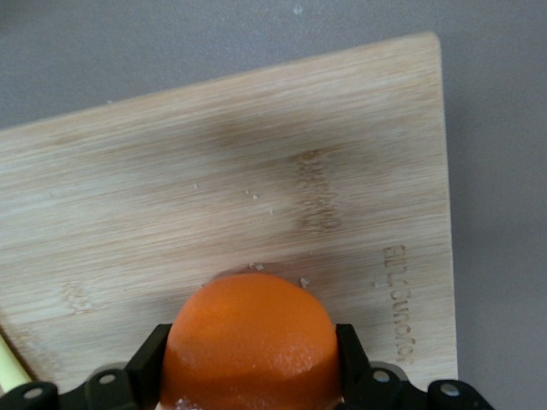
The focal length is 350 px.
By my estimate, the orange at [249, 344] is 11.8 cm from the camera.
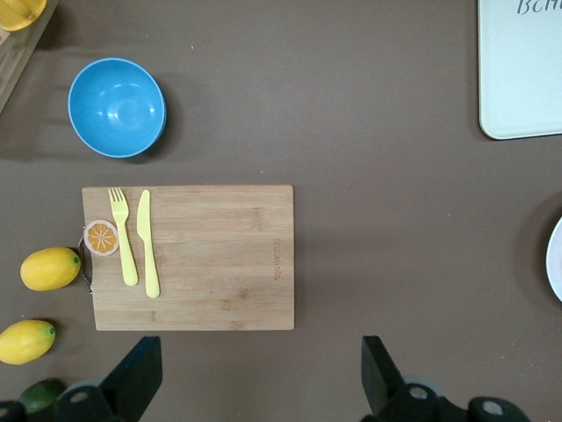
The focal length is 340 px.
By my estimate, the cutting board at [194, 257] is 54.1 cm from the camera.
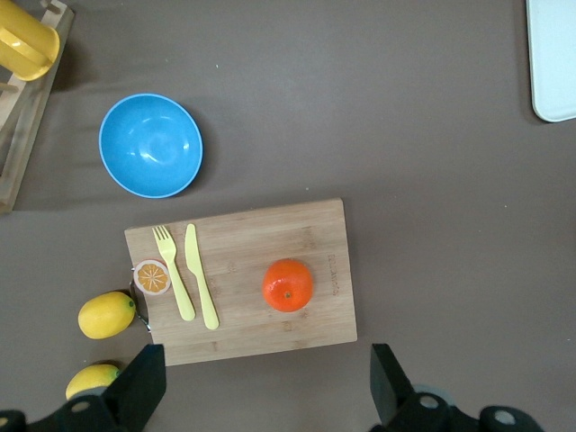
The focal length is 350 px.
By my estimate, the spot at [276, 391] is 60.2 cm from the camera.
